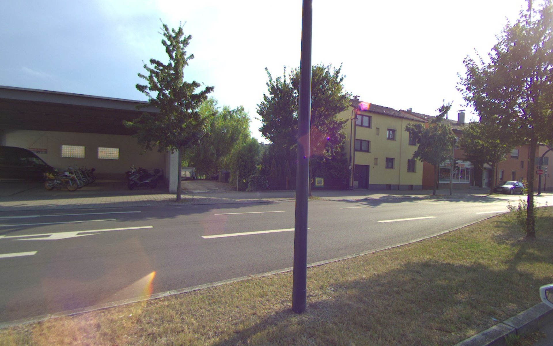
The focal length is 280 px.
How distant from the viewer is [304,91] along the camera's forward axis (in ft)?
8.88

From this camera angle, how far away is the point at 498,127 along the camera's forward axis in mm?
6471

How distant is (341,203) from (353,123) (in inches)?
509

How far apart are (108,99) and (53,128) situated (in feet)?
53.6

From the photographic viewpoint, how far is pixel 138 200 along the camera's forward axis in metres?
13.3

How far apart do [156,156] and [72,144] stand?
8496 mm

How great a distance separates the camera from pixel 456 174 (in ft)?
115

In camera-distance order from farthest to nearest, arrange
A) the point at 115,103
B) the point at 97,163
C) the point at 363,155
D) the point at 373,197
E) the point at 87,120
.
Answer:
the point at 97,163 > the point at 363,155 > the point at 87,120 > the point at 373,197 > the point at 115,103

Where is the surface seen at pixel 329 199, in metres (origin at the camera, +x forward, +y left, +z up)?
(16.28, -2.94, -1.37)

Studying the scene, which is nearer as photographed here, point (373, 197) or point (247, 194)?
point (247, 194)

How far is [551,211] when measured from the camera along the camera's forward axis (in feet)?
38.9

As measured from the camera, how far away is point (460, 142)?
30071 mm

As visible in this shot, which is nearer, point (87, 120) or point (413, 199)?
point (413, 199)

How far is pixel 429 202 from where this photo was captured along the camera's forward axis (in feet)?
52.6

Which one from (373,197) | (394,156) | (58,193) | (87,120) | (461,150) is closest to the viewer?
(58,193)

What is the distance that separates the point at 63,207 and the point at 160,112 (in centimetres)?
575

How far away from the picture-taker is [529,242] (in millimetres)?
5918

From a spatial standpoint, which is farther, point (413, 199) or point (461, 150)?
point (461, 150)

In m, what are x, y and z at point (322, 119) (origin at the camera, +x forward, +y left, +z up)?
(18.54, -2.88, 3.50)

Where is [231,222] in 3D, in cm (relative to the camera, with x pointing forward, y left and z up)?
(844, 139, -135)

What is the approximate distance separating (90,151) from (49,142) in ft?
12.0

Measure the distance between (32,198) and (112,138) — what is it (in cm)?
2190

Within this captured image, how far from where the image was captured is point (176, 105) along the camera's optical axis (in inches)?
559
